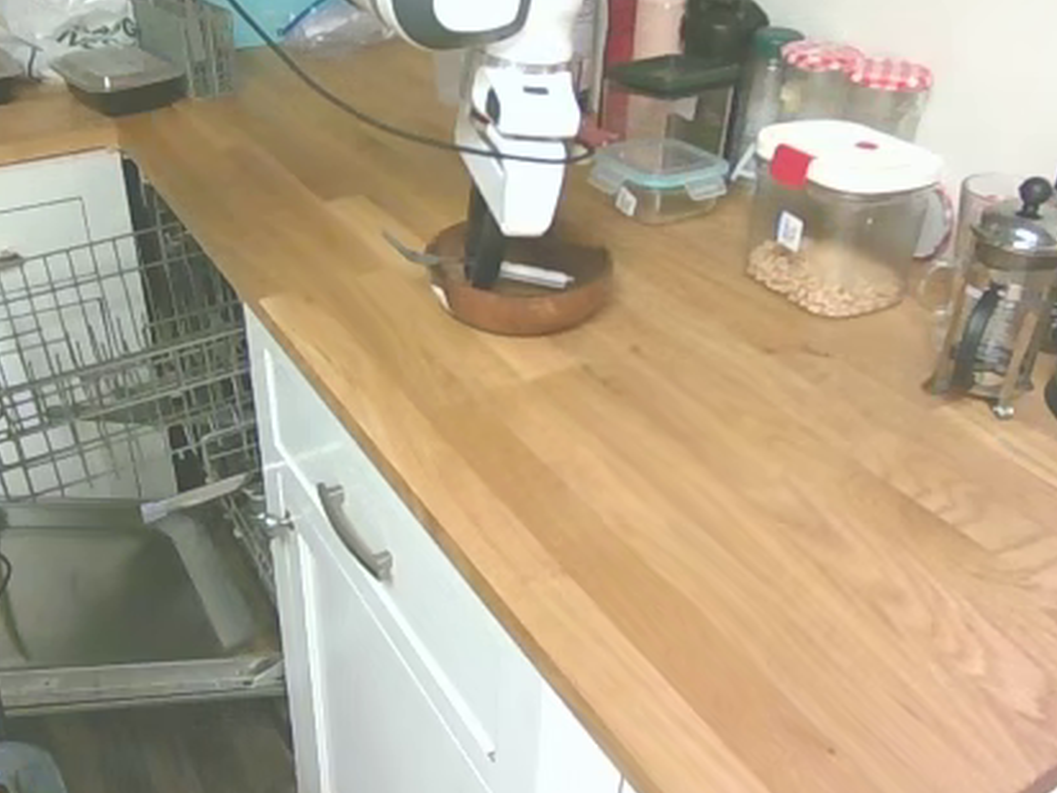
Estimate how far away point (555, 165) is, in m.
0.769
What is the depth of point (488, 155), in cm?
83.3
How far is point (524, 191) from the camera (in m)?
0.770
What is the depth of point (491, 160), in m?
0.825
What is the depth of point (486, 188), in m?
0.837
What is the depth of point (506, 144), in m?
0.763
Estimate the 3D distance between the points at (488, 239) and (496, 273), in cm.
3.9
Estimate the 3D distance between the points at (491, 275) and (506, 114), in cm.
18.0
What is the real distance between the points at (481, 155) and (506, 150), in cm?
9.6
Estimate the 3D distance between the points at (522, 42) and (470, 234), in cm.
20.2
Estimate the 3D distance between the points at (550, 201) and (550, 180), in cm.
1.7
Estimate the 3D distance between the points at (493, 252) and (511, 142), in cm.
13.3
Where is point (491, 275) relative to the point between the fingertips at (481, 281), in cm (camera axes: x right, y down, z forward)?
0.8, -0.3, -3.2
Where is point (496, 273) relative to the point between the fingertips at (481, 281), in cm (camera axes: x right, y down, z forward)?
1.2, -0.6, -3.3
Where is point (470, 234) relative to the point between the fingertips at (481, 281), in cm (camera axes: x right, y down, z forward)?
-1.0, -4.2, -0.7
